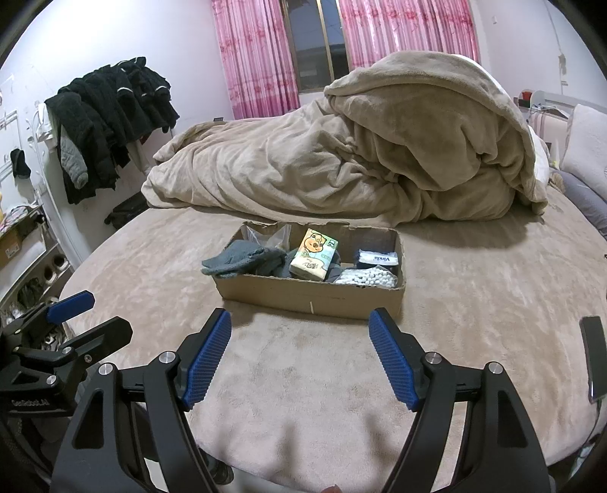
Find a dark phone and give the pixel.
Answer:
(594,357)

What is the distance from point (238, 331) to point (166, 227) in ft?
1.539

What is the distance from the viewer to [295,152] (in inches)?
17.64

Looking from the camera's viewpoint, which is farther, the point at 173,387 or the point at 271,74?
the point at 271,74

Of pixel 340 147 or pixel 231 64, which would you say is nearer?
pixel 340 147

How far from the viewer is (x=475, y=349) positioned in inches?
8.24

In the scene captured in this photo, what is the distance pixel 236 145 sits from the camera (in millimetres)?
611

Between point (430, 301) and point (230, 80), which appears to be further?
point (230, 80)

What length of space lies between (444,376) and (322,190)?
431 mm

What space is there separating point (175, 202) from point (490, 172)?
3.059ft

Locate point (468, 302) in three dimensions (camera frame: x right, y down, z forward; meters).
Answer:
(0.244, 0.078, 0.269)

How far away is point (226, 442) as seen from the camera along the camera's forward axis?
7.01 inches

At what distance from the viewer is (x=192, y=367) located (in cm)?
6.9

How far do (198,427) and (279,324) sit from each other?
17.5cm

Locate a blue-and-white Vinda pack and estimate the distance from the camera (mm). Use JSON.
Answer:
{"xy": [378, 259], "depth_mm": 289}

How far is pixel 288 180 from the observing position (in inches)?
18.79

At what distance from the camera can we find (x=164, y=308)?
0.342 m

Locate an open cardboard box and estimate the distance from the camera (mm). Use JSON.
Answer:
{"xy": [304, 300], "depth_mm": 289}

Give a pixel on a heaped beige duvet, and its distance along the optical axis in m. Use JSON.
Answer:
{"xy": [379, 152], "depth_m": 0.402}

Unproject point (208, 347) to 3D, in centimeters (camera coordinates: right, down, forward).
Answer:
(-3.6, 3.9, 8.2)

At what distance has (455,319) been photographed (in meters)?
0.253
